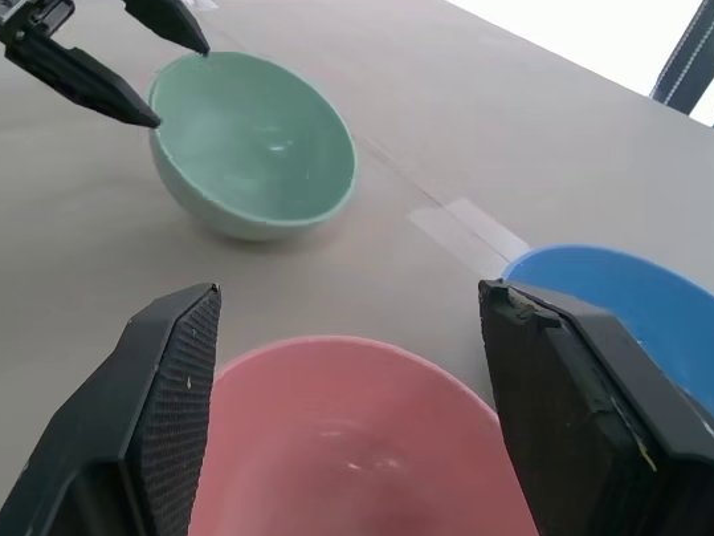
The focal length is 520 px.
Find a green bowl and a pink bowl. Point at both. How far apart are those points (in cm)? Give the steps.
Green bowl: at (257, 143), depth ≈ 37.8 cm
Pink bowl: at (349, 457), depth ≈ 21.9 cm
Difference across the image ≈ 16.9 cm
Depth difference = 37.8 − 21.9 = 15.9 cm
Straight-line distance = √(difference across the image² + depth difference²) = √(16.9² + 15.9²) = 23.2 cm
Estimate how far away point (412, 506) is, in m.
0.21
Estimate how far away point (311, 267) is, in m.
0.33
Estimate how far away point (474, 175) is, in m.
0.45
